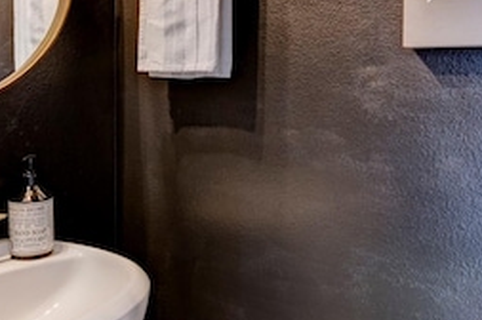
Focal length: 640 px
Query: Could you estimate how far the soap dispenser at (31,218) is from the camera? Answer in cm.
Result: Its depth is about 115.5 centimetres.
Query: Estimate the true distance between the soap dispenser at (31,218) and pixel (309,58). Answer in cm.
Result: Straight line: 57.7 centimetres.
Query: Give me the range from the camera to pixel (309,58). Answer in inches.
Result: I'd estimate 44.7 inches.
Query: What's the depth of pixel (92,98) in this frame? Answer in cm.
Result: Approximately 137.9 centimetres.
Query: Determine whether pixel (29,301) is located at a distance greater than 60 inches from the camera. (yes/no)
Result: No.
